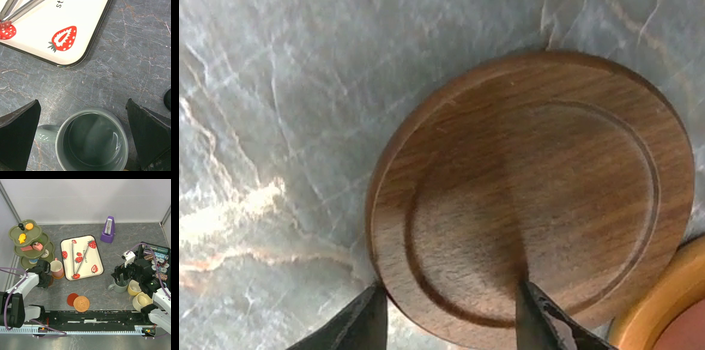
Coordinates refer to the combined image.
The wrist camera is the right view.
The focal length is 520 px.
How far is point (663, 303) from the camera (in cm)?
16.2
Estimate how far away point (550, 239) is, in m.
0.138
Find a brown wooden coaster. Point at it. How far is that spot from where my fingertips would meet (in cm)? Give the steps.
Where the fingertips would meet: at (447, 296), depth: about 14.9 cm
Brown wooden coaster: at (530, 194), depth: about 12.8 cm
Ahead = object depth - fingertip depth = 12.8 - 14.9 = -2.1 cm
Right of the fingertips: about 2.1 cm
Down from the fingertips: about -2.8 cm
Straight-line distance = sqrt(ahead^2 + right^2 + down^2) = sqrt((-2.1)^2 + 2.1^2 + (-2.8)^2) = 4.1 cm
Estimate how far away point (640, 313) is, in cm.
16.2
